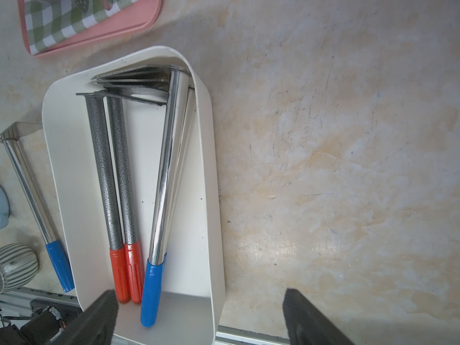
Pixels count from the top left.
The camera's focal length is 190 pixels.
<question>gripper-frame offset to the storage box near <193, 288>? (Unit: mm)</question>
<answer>left 18 mm, down 213 mm, forward 159 mm</answer>
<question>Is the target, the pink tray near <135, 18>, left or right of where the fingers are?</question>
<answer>left</answer>
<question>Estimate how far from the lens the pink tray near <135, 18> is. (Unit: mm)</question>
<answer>around 289 mm</answer>
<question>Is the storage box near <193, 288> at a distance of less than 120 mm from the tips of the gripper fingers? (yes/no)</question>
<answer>no</answer>
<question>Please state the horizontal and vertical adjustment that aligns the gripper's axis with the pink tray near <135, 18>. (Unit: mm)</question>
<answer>left 103 mm, up 163 mm</answer>
